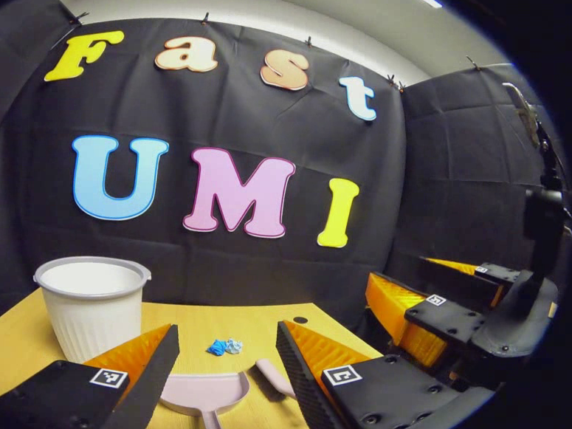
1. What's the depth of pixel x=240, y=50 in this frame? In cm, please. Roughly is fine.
about 77 centimeters
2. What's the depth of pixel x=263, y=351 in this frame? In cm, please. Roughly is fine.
about 53 centimeters
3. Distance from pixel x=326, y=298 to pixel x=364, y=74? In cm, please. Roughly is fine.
about 126 centimeters
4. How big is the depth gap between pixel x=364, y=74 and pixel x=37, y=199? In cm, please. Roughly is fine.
about 54 centimeters
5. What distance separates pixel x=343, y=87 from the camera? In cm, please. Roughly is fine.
about 95 centimeters
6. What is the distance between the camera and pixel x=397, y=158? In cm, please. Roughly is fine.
about 104 centimeters
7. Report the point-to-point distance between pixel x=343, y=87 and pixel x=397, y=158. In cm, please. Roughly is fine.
about 44 centimeters
